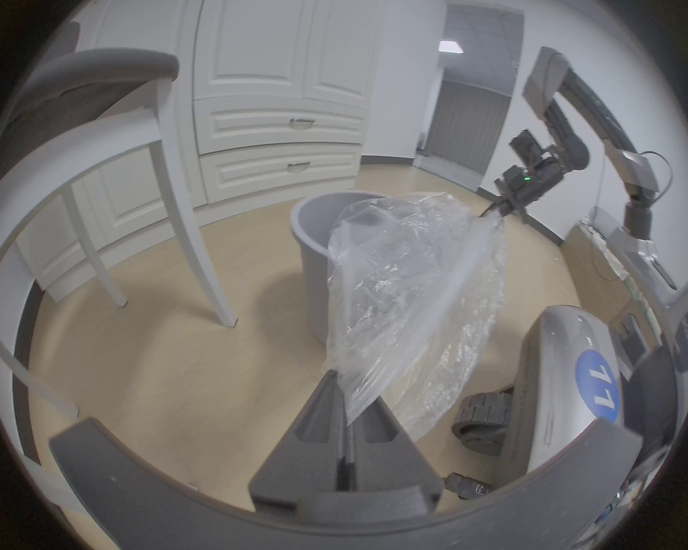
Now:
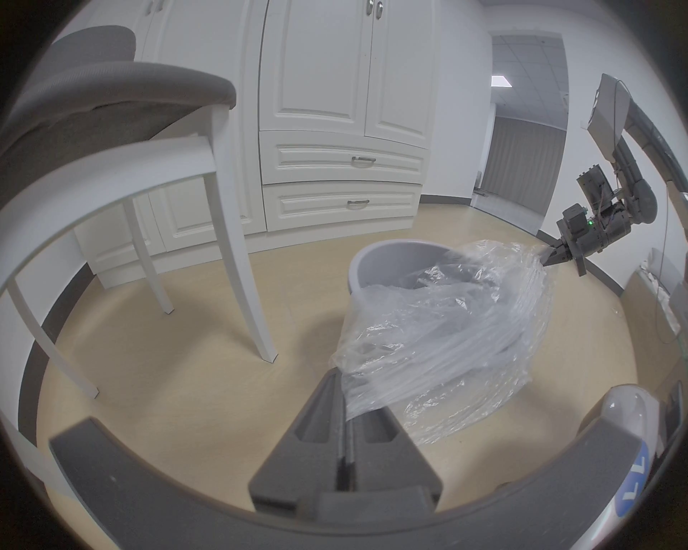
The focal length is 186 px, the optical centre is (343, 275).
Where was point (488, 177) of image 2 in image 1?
[431, 139]
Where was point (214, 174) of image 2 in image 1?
[160, 143]
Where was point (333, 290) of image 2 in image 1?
[282, 251]
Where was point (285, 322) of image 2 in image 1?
[239, 287]
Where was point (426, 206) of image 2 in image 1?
[369, 167]
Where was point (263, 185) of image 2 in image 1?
[200, 155]
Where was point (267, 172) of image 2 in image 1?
[203, 141]
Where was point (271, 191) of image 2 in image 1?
[209, 161]
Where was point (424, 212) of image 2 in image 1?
[365, 172]
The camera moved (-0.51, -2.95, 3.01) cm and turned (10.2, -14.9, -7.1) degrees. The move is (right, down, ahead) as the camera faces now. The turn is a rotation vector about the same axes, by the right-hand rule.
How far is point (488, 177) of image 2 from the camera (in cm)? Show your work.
In image 1: (431, 139)
Lens distortion: too large to triangulate
Depth ~ 446.2 cm
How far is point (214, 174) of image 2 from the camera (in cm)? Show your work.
In image 1: (160, 143)
Lens distortion: too large to triangulate
Depth ~ 15.1 cm
